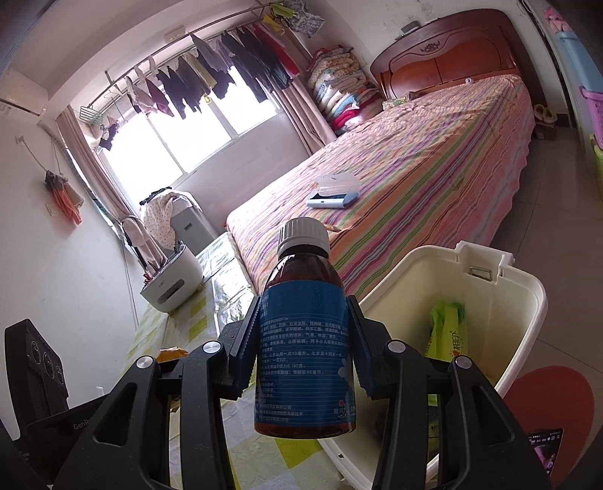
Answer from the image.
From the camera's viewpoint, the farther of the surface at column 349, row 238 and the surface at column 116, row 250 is the surface at column 116, row 250.
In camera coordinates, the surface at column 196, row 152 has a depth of 8.0 ft.
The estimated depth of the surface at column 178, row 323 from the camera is 1.7 ft.
